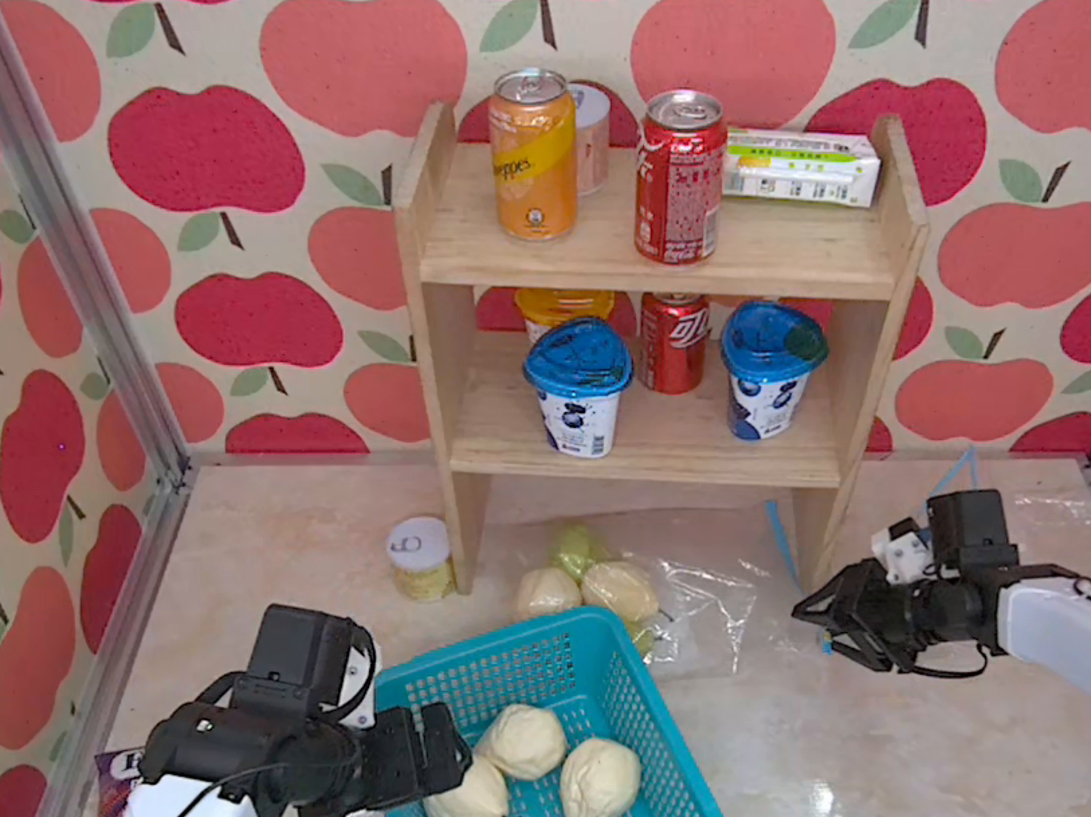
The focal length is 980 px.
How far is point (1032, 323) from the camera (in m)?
1.13
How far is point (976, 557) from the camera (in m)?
0.82
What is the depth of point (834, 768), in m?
0.97
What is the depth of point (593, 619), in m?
0.95
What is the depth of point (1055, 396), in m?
1.20
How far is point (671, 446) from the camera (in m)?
0.95
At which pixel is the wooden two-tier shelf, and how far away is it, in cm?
(678, 443), 95.5 cm
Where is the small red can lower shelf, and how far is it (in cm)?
(671, 330), 92.2 cm
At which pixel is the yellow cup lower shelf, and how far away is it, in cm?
(540, 310), 93.2 cm
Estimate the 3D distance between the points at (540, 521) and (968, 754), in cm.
53.5
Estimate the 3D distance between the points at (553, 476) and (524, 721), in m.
0.23
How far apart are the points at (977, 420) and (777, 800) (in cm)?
58.1
